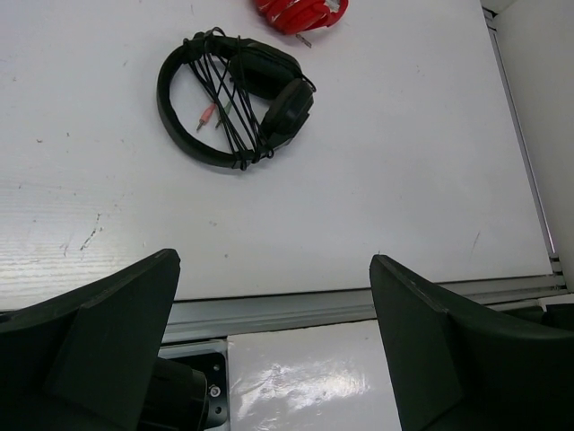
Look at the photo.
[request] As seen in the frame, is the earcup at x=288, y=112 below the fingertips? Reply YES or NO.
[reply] NO.
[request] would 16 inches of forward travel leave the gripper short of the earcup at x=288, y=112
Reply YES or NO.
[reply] NO.
